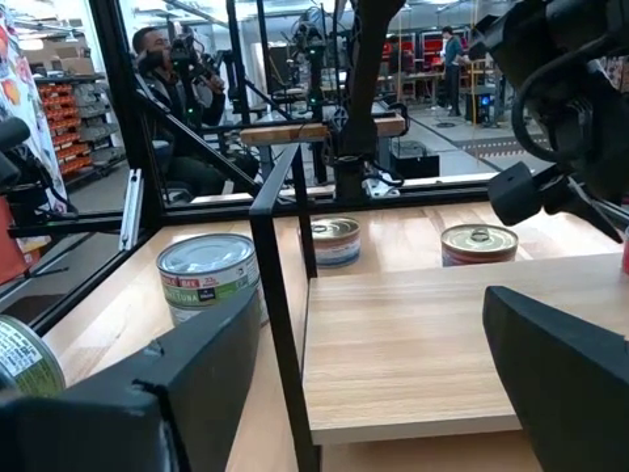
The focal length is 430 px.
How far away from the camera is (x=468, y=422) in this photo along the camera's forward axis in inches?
9.41

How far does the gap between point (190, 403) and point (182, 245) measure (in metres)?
0.347

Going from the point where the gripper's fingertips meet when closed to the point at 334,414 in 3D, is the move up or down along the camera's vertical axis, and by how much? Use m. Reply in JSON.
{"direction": "down", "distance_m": 0.085}

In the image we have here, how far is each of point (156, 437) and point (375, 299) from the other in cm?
31.5

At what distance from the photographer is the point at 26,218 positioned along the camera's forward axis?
3.049 ft

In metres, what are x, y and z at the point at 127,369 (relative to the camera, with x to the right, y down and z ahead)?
(-0.029, 0.020, 0.066)

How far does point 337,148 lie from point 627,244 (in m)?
0.447

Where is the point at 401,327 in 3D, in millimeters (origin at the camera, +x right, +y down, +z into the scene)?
(66, 69, 321)

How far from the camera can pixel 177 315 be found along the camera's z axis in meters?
0.368

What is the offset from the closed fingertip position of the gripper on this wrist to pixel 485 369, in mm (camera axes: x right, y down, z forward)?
(96, 67, 162)

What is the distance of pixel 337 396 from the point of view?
0.260m

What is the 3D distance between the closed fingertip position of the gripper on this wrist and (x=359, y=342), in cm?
20.8

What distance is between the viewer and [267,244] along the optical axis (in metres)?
0.212

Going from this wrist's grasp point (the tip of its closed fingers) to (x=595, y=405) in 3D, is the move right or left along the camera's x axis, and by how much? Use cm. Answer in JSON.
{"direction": "right", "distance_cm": 3.1}

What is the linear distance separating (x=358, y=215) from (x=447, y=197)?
16.8 centimetres

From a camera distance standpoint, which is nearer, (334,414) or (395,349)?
(334,414)

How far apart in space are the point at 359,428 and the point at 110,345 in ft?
0.893

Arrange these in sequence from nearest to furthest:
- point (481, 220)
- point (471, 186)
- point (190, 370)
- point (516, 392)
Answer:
1. point (190, 370)
2. point (516, 392)
3. point (481, 220)
4. point (471, 186)

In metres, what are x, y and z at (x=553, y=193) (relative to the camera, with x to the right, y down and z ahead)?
(0.198, -0.035, 0.344)

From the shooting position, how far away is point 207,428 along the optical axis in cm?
7.4

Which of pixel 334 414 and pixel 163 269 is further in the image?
pixel 163 269

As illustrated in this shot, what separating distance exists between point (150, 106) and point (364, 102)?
394 millimetres

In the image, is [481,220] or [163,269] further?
[481,220]

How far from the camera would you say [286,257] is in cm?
57.1

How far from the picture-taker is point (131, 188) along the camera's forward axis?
0.801 m

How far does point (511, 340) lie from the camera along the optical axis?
92mm

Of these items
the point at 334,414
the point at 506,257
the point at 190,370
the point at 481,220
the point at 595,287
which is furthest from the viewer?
the point at 481,220
